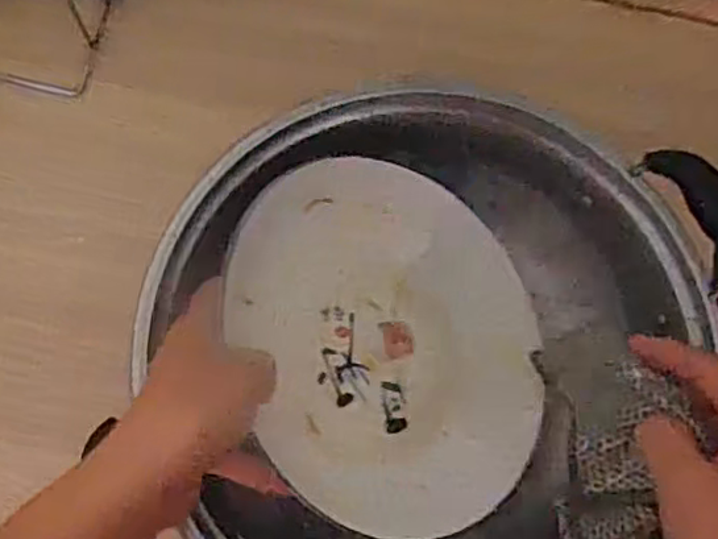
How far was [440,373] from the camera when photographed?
441 mm

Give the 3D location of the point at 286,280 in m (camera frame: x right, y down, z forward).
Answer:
(-0.037, 0.005, 0.410)

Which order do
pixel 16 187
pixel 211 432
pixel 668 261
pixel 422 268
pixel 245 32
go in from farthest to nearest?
pixel 245 32 → pixel 16 187 → pixel 422 268 → pixel 668 261 → pixel 211 432

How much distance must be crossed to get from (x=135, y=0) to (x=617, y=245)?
33.9 centimetres

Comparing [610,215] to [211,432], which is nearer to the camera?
[211,432]

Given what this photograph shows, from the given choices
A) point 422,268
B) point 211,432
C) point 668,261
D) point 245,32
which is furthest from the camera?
point 245,32

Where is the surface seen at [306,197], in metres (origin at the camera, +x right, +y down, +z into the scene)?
(-0.028, -0.038, 0.425)

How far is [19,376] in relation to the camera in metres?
0.488

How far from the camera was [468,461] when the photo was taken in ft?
1.394

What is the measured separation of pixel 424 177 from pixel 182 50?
0.212m

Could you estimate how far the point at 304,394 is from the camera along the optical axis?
15.87 inches

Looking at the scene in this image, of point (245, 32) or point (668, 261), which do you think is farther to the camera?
point (245, 32)

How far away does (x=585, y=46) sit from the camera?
0.595 metres

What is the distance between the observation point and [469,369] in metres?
0.445

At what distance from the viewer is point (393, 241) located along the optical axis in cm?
44.9

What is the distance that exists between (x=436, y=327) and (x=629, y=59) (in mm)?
271

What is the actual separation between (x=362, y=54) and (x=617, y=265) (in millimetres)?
273

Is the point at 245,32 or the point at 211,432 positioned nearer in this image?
the point at 211,432

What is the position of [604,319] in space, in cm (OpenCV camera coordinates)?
(12.6, 2.6, 43.6)

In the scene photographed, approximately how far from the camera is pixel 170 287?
1.279 ft

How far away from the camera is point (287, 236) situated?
415 mm

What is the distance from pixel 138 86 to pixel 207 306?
0.245 m

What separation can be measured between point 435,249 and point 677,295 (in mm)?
122
